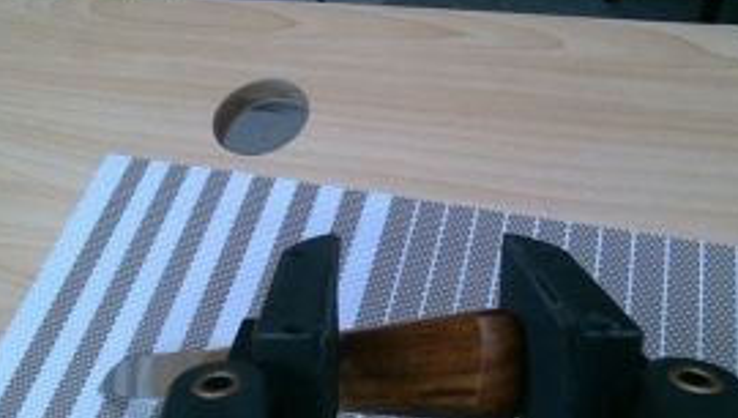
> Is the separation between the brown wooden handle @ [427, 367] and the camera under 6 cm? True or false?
False
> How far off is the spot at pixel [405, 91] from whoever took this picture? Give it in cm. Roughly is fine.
30 cm
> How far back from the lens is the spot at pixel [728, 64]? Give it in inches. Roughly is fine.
11 in
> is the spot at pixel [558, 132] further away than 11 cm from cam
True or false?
True
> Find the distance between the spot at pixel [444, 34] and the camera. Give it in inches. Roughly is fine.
12 in
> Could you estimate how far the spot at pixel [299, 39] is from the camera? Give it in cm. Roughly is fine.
33 cm
